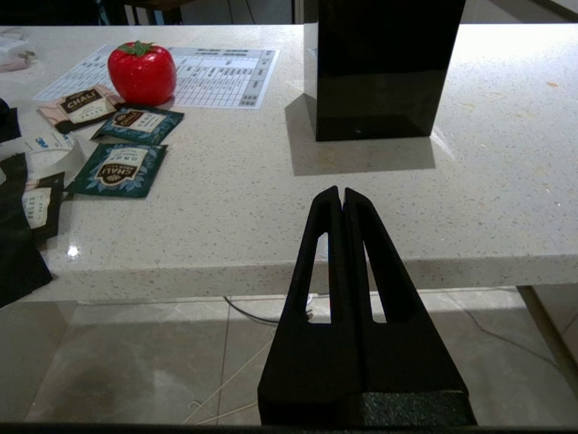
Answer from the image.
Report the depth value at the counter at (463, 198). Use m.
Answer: 0.366
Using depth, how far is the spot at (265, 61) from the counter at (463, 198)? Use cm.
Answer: 40.1
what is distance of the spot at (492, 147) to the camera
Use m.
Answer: 0.425
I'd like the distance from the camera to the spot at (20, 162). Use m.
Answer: 0.418
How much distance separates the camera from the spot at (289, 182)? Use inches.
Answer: 15.5
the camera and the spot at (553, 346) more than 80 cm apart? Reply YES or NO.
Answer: YES.
